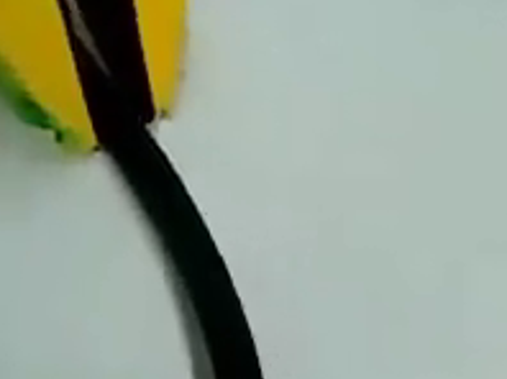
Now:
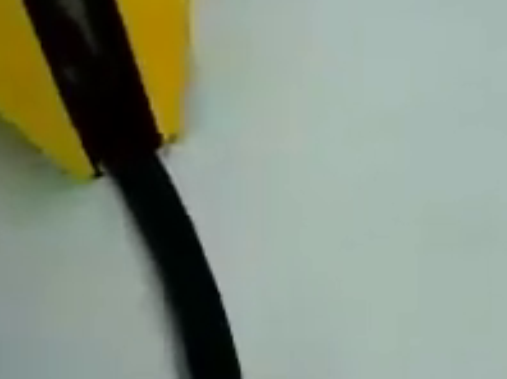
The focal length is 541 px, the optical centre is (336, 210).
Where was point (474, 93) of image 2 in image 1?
[405, 83]
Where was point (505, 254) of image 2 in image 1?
[451, 221]
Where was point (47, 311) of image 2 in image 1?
[59, 290]
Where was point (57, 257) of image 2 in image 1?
[64, 236]
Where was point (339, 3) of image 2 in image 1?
[284, 6]
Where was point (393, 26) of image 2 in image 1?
[331, 26]
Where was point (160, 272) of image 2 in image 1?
[162, 246]
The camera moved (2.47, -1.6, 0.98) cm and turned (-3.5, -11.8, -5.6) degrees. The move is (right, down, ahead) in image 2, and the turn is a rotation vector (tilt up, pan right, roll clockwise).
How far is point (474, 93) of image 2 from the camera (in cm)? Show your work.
Same point in image 1: (405, 83)
Lens distortion: too large to triangulate
Estimated depth ≈ 18.0 cm
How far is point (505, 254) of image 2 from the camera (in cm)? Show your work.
Same point in image 1: (451, 221)
Lens distortion: too large to triangulate
Estimated depth ≈ 16.8 cm
